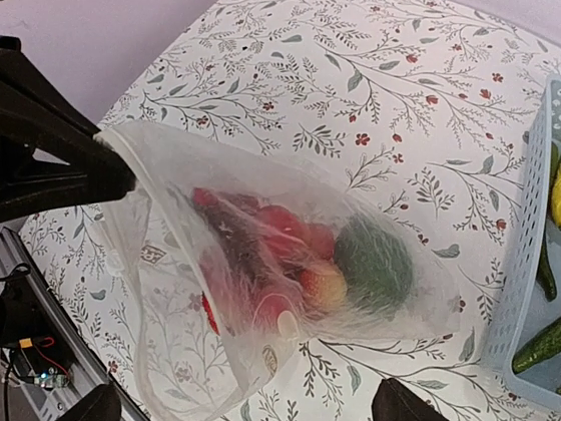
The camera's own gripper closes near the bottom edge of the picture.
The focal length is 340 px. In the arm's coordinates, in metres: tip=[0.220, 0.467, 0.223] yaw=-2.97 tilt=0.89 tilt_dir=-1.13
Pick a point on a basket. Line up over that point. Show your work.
Basket: at (524, 312)
Going straight down, the gripper lands at: (321, 376)
Error right in the image ≈ 0.154 m
Error up in the image ≈ 0.024 m
Image right, in the arm's axes = (cos(yaw), sin(yaw)) = (cos(-2.97), sin(-2.97)) = (-0.985, -0.171)
Image up, in the arm's axes = (-sin(yaw), cos(yaw)) = (0.171, -0.985)
Move = error right × image right + error up × image up = 0.154 × (-0.985, -0.171) + 0.024 × (0.171, -0.985) = (-0.148, -0.050) m
Goal = tip + move = (0.220, 0.467) + (-0.148, -0.050) = (0.072, 0.417) m
Distance to move = √((-0.148)² + (-0.050)²) = 0.156 m
Lined up before moving (within 0.02 m)? 0.156 ≥ 0.02, so no
